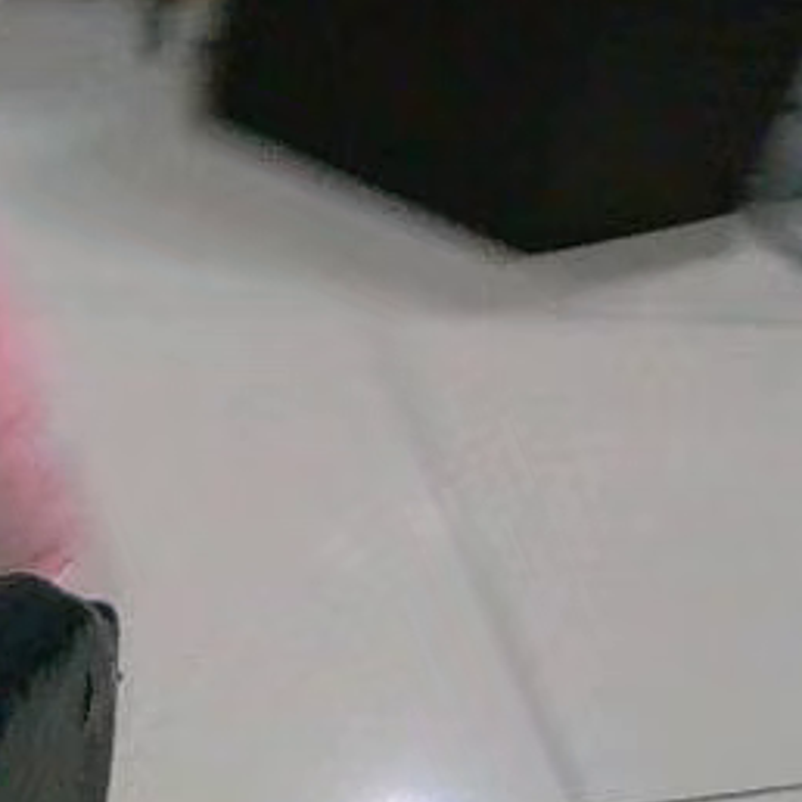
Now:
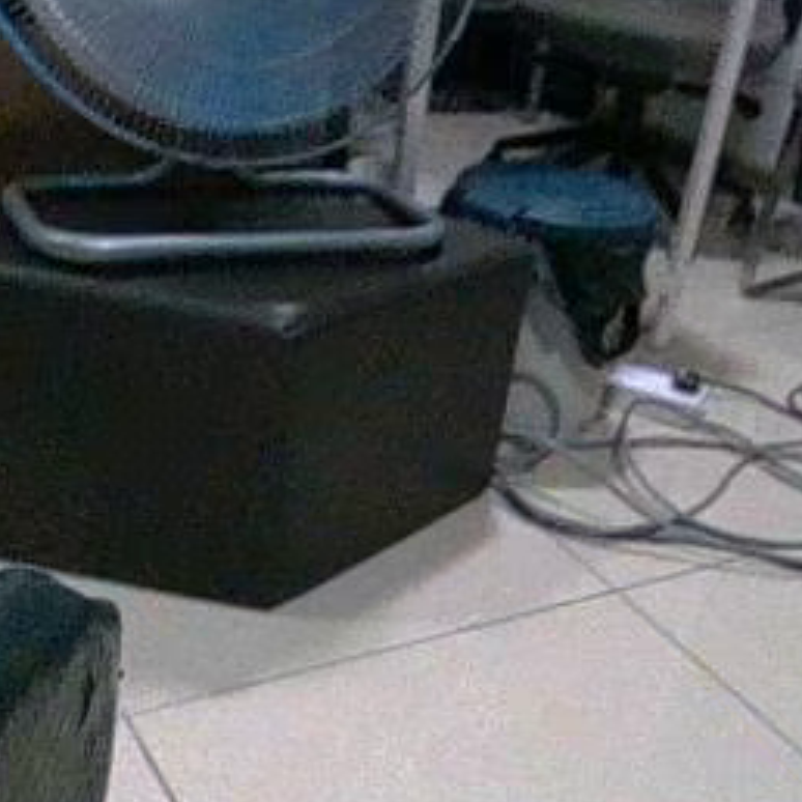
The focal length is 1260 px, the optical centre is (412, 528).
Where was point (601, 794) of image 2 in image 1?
[799, 486]
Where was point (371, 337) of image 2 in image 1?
[681, 4]
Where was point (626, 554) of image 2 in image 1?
out of view
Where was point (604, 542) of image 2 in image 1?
out of view
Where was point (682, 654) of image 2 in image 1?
out of view
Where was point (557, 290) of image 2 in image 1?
out of view
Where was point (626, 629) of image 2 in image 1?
out of view
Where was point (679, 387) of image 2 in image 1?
out of view
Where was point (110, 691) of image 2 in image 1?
on the gripper
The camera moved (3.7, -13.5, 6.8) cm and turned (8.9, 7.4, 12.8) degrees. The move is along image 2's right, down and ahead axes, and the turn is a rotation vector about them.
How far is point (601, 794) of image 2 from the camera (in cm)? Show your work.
In image 1: (799, 486)
Lens distortion: small
Without the rotation = (799, 486) rotated by (-8.9, -7.4, -12.8) degrees = (632, 615)
Disparity in y = 615 - 794 = -179 px
Pixels from centre = 615 - 528 = 87 px
Depth = (focal length × move down - pixels from centre × move ahead) / disparity = (1260 × (-13.5) - 87 × 6.8) / (-179) = (-17010 - 591.6) / (-179) = -17601.6 / (-179) = 98.3 cm
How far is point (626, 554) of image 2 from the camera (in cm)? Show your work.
In image 1: out of view, so can't triangulate
Estimated depth ≈ 126.3 cm
